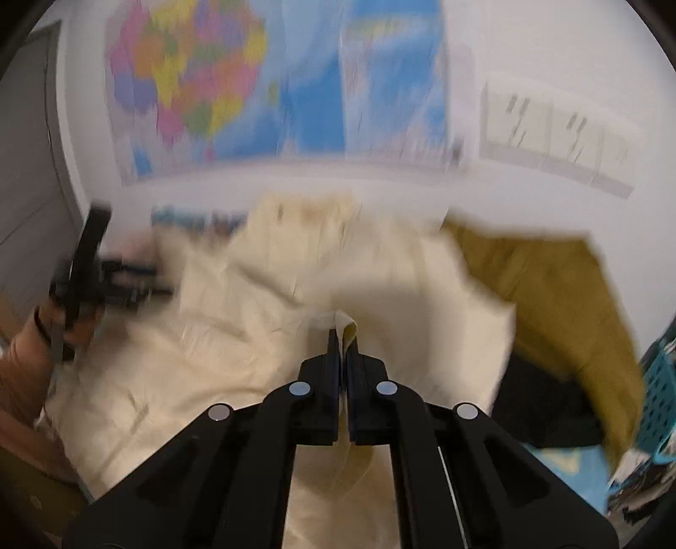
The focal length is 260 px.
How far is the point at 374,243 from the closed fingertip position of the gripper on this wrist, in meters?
0.15

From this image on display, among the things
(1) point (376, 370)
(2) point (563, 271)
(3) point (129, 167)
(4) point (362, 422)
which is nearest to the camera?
(4) point (362, 422)

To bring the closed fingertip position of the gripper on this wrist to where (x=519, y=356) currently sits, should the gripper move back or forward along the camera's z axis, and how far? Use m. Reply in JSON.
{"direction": "forward", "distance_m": 0.067}

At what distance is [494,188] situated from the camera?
28.7cm

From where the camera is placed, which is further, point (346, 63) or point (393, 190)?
point (393, 190)

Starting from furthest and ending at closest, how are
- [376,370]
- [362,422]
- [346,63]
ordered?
1. [346,63]
2. [376,370]
3. [362,422]

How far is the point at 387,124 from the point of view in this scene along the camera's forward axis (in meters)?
0.29

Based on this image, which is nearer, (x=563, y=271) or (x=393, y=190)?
(x=563, y=271)

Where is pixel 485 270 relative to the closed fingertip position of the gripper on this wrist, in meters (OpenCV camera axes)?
(0.152, -0.043, 0.115)

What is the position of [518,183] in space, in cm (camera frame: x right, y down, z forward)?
(23.3, -12.2, 26.6)

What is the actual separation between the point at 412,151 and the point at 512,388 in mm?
297

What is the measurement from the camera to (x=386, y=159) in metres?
0.33

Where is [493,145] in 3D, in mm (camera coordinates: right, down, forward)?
(191, -163, 253)

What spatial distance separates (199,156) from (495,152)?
20.40 inches

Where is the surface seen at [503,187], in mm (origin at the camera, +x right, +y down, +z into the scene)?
(216, -117, 279)

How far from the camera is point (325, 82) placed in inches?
11.04

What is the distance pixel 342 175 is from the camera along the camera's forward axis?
1.201 ft

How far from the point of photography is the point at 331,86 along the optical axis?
11.11 inches

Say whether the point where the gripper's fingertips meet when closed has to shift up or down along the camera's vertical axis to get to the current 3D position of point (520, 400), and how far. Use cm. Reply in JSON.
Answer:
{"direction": "down", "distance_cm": 7.5}

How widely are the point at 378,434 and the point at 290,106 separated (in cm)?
39.7

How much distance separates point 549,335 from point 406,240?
168mm

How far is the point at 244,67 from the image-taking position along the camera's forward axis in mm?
290

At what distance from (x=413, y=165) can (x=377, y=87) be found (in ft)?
0.38

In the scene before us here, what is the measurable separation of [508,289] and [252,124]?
0.43 m

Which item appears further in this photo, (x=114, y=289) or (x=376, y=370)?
(x=114, y=289)

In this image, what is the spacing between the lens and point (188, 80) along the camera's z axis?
326 mm

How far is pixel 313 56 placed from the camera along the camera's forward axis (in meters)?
0.26
